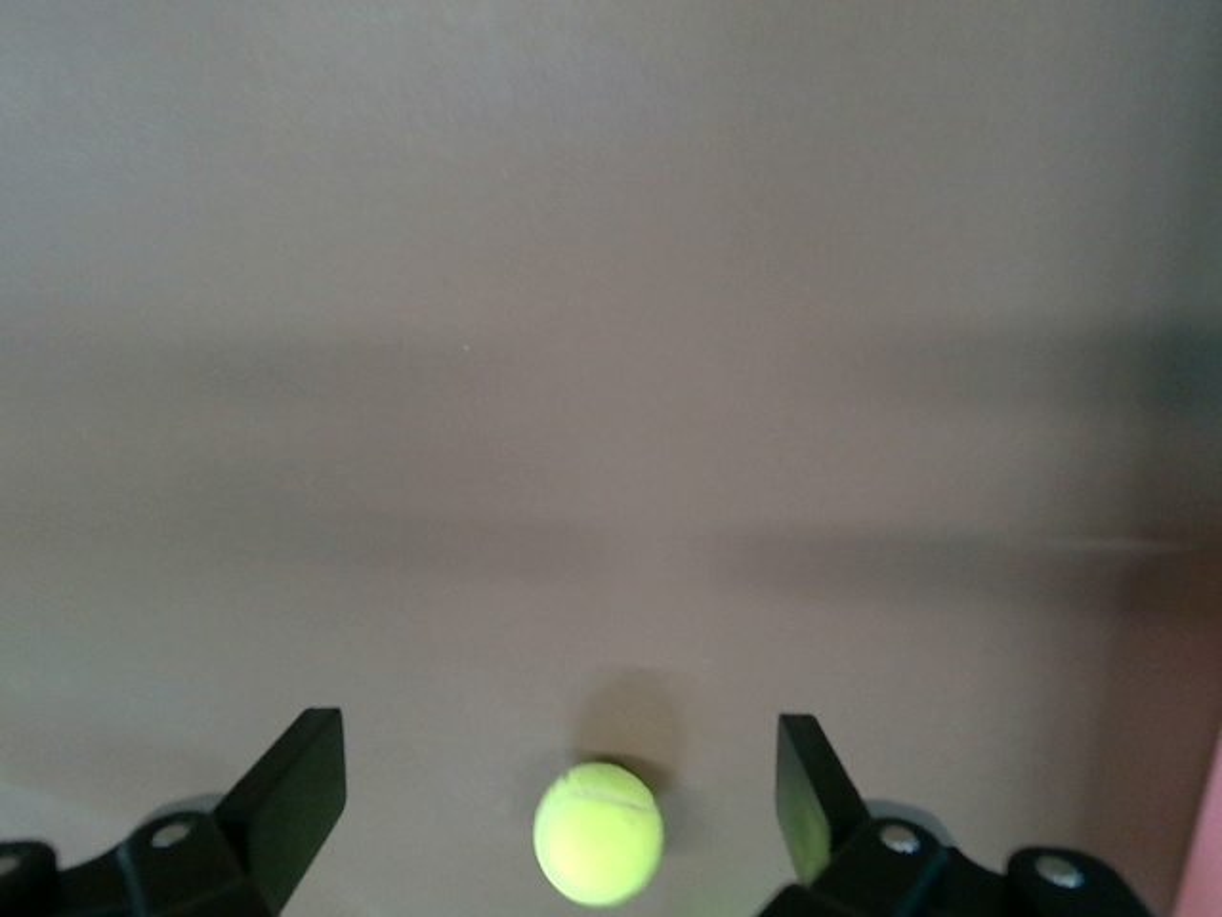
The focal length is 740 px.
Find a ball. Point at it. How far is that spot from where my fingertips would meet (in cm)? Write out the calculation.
Where the fingertips would meet: pixel (567, 730), depth ≈ 16.4 cm
Ball: pixel (600, 835), depth ≈ 36.8 cm
Forward = object depth - fingertip depth = 36.8 - 16.4 = 20.4 cm
Right of the fingertips ≈ 0.3 cm
Down from the fingertips ≈ 12.8 cm
Total distance = sqrt(forward^2 + right^2 + down^2) = sqrt(20.4^2 + 0.3^2 + 12.8^2) = 24.1 cm
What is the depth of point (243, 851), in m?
0.112
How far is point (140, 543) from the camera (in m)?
0.428
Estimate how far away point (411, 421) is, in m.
0.360
